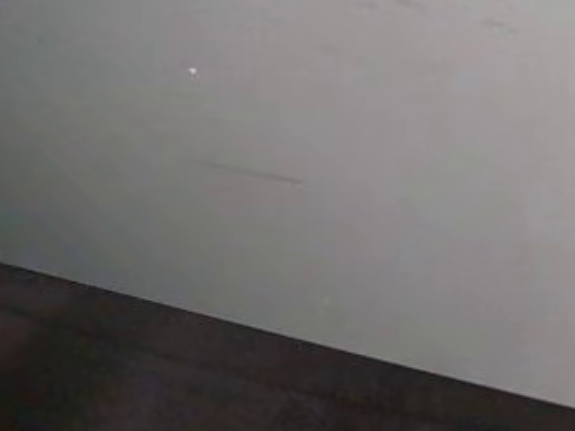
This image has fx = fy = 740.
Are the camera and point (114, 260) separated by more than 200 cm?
No

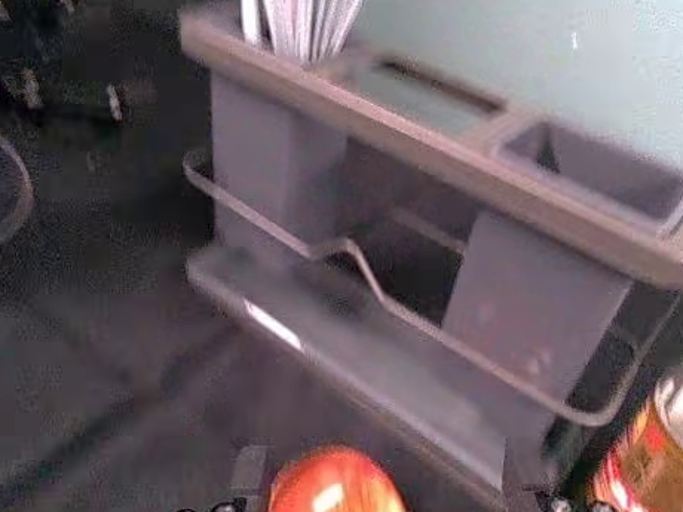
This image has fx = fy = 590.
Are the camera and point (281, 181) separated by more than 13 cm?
Yes

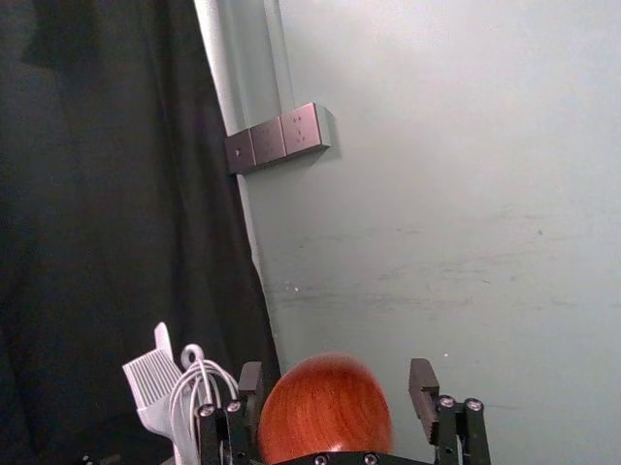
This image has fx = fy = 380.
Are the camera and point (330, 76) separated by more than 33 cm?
Yes

